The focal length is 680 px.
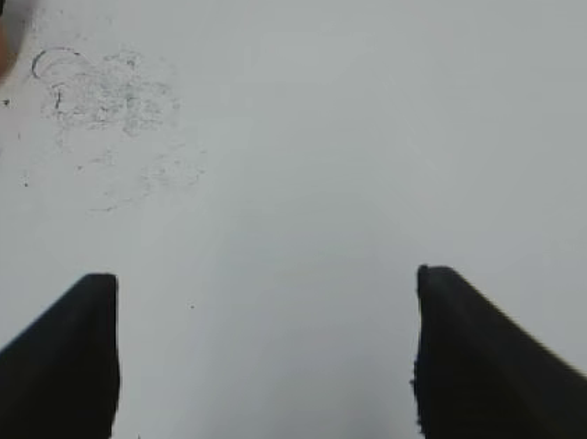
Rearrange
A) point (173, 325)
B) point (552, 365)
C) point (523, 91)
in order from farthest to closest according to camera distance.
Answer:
point (523, 91)
point (173, 325)
point (552, 365)

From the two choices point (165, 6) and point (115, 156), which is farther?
point (165, 6)

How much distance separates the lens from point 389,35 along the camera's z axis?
439 mm

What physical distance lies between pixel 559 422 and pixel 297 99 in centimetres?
34.5

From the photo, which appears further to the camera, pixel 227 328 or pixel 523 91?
pixel 523 91

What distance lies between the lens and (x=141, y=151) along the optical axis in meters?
0.379

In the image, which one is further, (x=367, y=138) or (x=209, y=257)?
(x=367, y=138)

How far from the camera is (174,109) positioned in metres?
0.396

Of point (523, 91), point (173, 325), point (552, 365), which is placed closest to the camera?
point (552, 365)

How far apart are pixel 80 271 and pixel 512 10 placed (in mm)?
325

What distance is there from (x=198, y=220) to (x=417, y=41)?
0.190 metres

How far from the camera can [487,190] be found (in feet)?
1.269

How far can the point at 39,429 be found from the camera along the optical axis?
0.276 feet

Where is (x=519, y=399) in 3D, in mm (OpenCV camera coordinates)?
(26, 21, 81)

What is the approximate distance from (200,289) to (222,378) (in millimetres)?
46

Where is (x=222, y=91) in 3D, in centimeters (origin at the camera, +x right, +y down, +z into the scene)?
(-4.3, -7.7, 40.6)

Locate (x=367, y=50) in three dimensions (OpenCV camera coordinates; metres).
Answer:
(0.047, -0.107, 0.430)

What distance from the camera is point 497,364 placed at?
88mm

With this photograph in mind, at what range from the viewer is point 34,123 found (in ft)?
1.253

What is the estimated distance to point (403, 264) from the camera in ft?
1.179

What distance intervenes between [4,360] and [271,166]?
0.298 meters

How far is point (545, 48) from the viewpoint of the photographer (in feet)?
1.457
